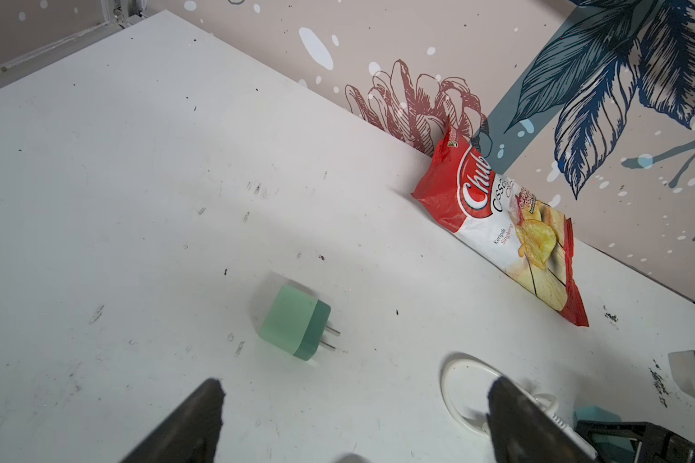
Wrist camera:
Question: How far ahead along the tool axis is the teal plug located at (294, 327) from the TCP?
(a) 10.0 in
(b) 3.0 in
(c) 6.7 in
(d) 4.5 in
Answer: d

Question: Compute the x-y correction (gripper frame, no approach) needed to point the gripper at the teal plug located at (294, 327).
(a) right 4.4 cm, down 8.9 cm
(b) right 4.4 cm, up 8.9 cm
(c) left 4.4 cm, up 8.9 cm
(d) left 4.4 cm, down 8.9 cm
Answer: d

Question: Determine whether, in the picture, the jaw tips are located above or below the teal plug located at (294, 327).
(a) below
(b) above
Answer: a

